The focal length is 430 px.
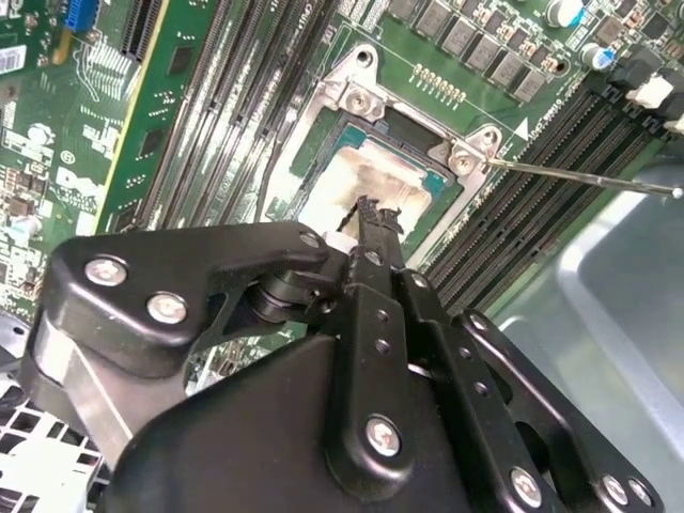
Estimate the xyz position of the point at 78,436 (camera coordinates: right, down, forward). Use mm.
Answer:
(-153, 106, 245)

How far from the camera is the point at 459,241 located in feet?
0.604

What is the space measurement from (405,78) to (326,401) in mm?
119

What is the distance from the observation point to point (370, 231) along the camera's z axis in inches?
5.61

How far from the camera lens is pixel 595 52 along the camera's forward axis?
5.44 inches

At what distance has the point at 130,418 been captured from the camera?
0.059 metres

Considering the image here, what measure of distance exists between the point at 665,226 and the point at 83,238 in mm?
186

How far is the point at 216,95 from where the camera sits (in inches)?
5.89

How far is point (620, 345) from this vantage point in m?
0.150

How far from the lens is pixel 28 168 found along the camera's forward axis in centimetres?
16.6

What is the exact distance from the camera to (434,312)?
0.377 feet

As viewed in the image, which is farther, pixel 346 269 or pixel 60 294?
pixel 346 269

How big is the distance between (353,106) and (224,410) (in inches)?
4.63

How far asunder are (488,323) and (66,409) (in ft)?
0.335

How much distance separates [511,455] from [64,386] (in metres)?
0.075

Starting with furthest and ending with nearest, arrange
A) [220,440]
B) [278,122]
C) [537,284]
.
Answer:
[537,284]
[278,122]
[220,440]

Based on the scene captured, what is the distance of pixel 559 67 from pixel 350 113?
2.95 inches

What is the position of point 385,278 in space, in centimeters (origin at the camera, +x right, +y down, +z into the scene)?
(1.2, 0.7, 11.7)

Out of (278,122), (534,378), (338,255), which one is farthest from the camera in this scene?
(278,122)

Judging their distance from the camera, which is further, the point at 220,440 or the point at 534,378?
the point at 534,378

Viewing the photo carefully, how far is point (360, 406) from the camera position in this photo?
2.55 inches

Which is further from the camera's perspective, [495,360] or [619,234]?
[619,234]

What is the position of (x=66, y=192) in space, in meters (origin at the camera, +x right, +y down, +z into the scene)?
(-0.112, -0.025, 0.172)
